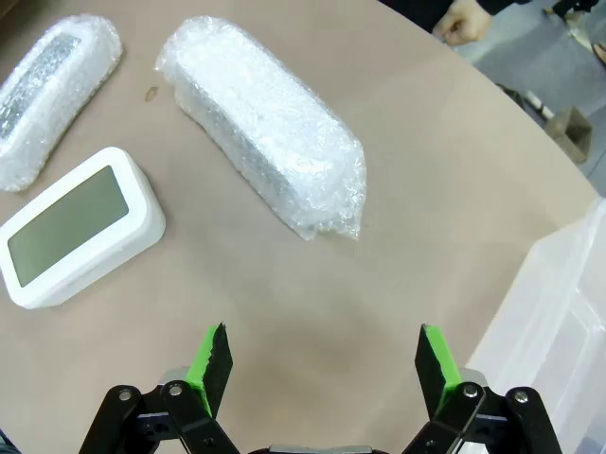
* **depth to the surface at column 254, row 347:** 203 millimeters
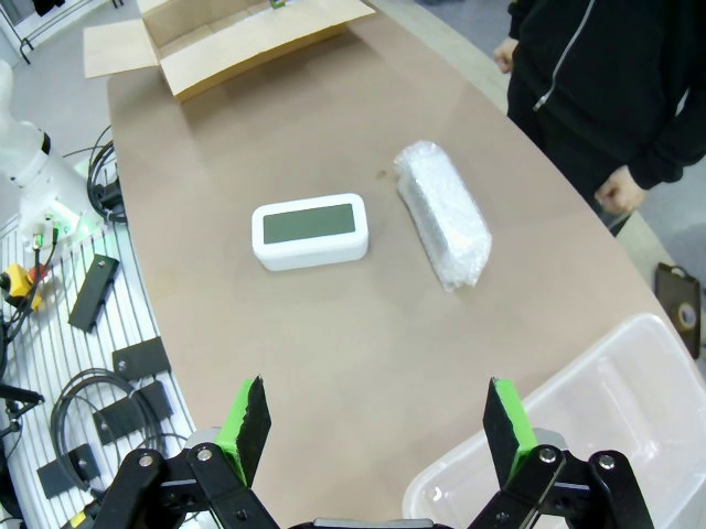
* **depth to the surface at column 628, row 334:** 338 millimeters
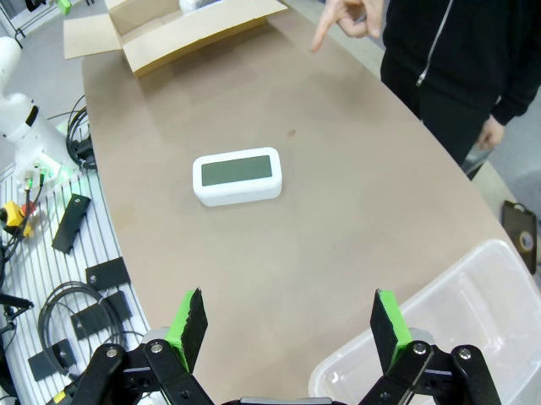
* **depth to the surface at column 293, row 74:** 536 millimeters
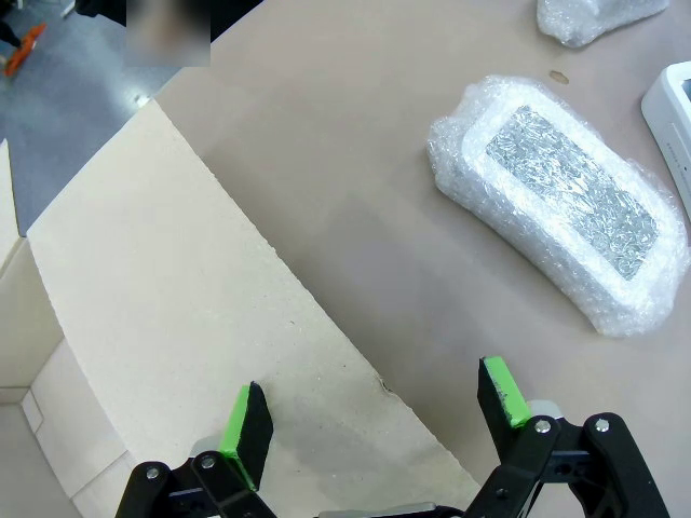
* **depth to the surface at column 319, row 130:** 213 millimeters
